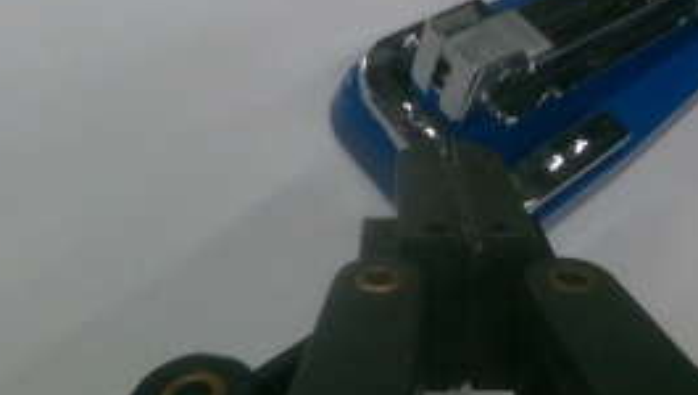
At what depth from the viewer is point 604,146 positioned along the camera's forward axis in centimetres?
12.2

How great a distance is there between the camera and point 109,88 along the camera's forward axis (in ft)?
0.43

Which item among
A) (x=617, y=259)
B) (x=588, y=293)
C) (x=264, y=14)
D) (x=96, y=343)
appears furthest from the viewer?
(x=264, y=14)

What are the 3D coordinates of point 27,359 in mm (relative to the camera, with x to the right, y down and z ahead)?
(-54, 27, 101)

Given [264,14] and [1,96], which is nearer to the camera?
[1,96]

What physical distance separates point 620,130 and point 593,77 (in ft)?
0.04

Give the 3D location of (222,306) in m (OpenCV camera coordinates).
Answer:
(-0.023, 0.020, 0.109)

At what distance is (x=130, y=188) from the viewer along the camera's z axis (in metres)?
0.12

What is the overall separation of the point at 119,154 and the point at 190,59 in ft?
0.10

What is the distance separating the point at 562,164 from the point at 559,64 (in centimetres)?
2.1

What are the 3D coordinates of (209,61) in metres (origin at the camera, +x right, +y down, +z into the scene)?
(-0.034, -0.033, 0.138)

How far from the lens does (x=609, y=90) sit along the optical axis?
0.13 meters

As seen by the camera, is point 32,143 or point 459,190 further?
point 32,143

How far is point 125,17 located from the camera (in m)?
0.14

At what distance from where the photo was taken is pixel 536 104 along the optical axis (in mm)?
113

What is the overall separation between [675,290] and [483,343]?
0.07m

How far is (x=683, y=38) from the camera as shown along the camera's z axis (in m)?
0.14

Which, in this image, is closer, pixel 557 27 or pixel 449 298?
pixel 449 298

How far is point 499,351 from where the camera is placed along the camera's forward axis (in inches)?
2.95

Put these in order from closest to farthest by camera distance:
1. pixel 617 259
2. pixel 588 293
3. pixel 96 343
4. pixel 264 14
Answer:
pixel 588 293 < pixel 96 343 < pixel 617 259 < pixel 264 14

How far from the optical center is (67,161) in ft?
0.40

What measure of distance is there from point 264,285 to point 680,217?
9.8cm
